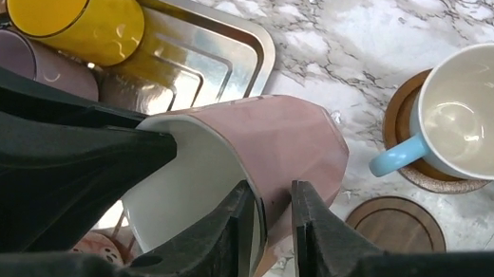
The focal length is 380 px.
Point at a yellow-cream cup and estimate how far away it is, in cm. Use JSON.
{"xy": [65, 2], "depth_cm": 37.1}
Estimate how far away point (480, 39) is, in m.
0.332
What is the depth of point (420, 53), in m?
0.340
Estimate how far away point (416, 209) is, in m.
0.319
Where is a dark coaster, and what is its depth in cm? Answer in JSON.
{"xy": [392, 222], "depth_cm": 32.2}
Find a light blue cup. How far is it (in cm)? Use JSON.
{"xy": [489, 115], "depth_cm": 29.2}
